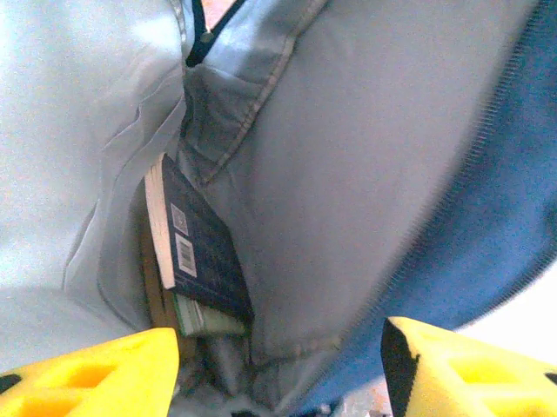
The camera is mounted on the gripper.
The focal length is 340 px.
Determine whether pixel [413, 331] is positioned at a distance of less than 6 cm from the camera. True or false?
false
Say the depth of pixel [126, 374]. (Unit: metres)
0.066 m
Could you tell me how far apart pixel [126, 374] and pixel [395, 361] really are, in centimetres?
6.1 cm
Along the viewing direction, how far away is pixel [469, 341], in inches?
2.9 in
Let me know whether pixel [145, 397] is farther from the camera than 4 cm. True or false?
true
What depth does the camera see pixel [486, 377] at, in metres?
0.070 m
